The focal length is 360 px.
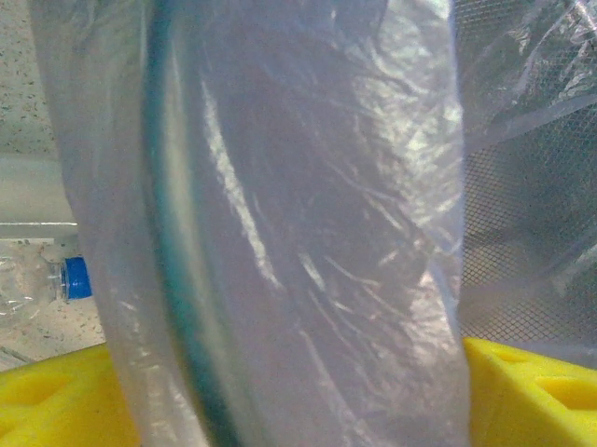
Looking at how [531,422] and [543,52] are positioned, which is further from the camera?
[543,52]

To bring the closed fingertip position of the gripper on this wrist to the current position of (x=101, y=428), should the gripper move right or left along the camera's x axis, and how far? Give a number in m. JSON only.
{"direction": "left", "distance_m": 0.039}

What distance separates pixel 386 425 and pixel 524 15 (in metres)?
0.198

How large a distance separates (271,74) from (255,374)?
0.052 m

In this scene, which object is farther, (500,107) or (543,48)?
(500,107)

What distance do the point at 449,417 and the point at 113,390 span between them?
6.7 cm

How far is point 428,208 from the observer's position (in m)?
0.067

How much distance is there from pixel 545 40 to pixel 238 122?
190mm

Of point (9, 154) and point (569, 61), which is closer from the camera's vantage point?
point (569, 61)

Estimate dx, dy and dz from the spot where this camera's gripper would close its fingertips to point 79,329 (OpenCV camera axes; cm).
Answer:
(-16.8, 4.7, 18.1)

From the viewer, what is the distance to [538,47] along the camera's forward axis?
0.181 m

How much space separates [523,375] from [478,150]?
211 mm

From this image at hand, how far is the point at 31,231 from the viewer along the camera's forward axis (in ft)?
0.773

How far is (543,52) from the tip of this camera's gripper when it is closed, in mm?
194

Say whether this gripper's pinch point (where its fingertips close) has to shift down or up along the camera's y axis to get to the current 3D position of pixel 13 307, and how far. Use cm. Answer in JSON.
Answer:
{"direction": "down", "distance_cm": 2.5}

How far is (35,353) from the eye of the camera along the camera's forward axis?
0.258 meters

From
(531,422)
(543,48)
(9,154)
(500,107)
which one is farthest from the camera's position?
(9,154)

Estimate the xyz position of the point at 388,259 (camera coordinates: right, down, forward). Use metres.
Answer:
(0.016, 0.007, 0.066)

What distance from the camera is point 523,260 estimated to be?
0.244 m

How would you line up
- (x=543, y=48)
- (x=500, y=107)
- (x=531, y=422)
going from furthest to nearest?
(x=500, y=107) > (x=543, y=48) > (x=531, y=422)

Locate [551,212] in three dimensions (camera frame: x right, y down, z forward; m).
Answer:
(0.166, -0.007, 0.236)

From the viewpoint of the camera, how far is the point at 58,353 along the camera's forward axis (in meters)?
0.265

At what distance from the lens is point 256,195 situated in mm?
64

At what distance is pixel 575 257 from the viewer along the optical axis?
0.734ft

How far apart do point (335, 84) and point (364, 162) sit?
0.015m

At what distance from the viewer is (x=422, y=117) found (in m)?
0.067

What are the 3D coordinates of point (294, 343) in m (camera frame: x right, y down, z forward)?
(-0.001, 0.021, 0.063)
